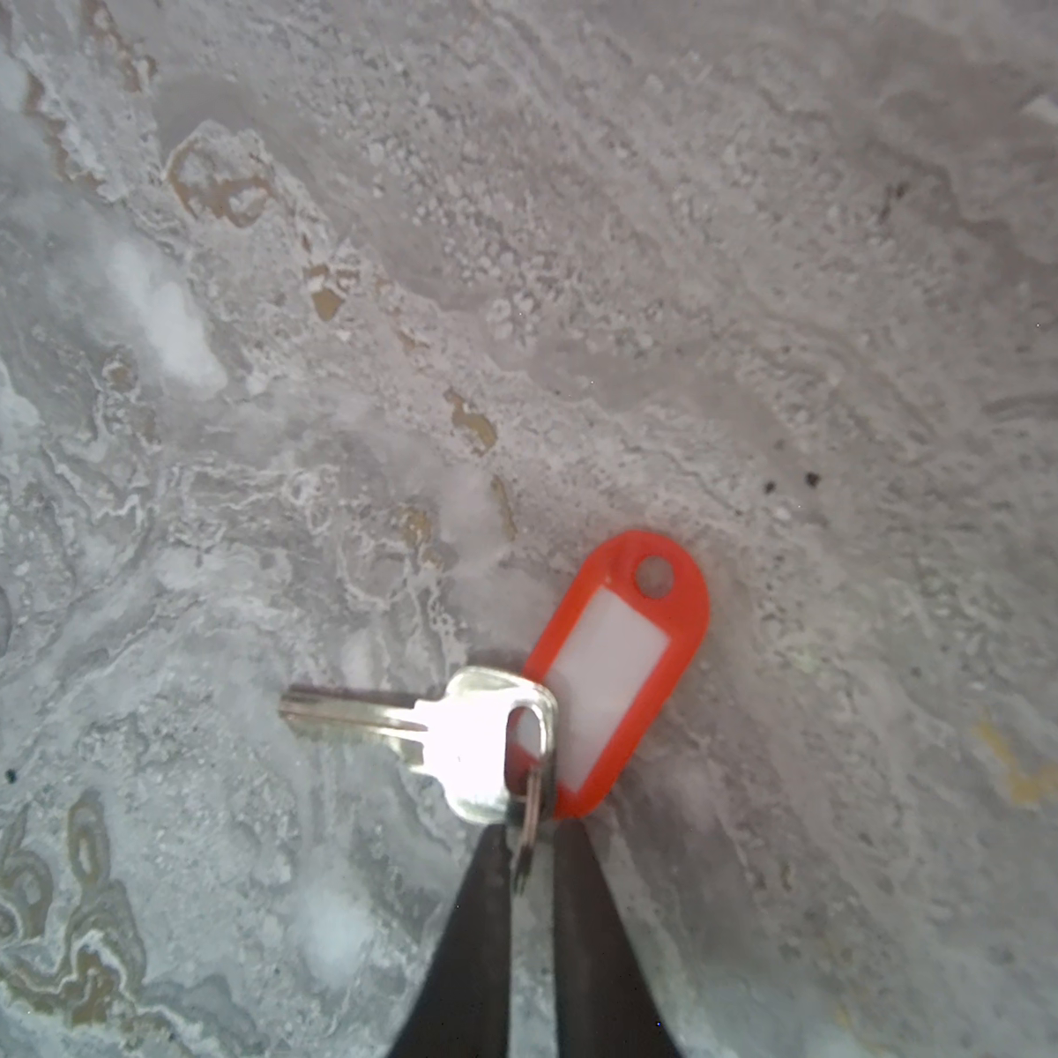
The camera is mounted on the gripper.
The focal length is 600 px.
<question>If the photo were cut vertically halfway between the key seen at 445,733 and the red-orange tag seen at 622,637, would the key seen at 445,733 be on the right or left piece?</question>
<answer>Left</answer>
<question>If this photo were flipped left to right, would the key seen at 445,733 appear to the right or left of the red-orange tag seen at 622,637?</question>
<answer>Right</answer>
